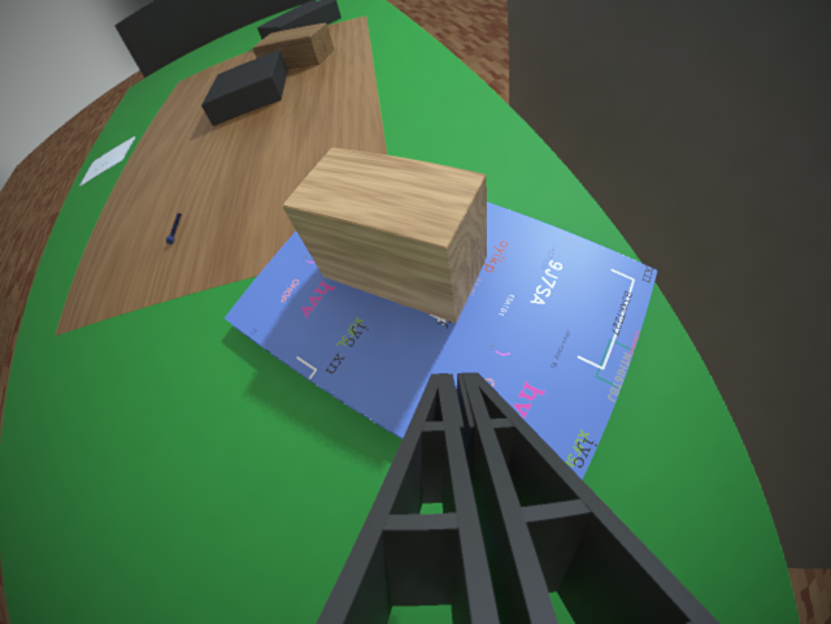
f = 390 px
[request] how far ahead along the gripper direction is the book at [509, 329]
(in cm)
[reply] 7.1 cm.
[request] How far apart sideways are the gripper tips and the block at [297, 46], and in what direction (cm)?
[reply] Left by 13.1 cm.
[request] How far must I translate sideways so my jaws align with the surface at [369, 455] (cm)?
[reply] Left by 2.9 cm.
[request] Is the gripper's aim off the block at [395, 228] by no more than 2 cm? (yes/no)
[reply] No.
